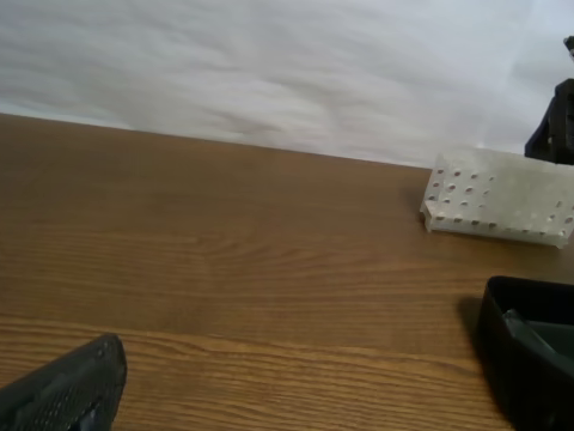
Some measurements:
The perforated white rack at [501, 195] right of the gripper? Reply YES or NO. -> YES
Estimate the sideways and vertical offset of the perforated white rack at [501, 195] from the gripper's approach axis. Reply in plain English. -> Shift 20.5 cm to the right and 11.2 cm down.
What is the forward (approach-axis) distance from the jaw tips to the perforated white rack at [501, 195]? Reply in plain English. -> 37.0 cm or so.
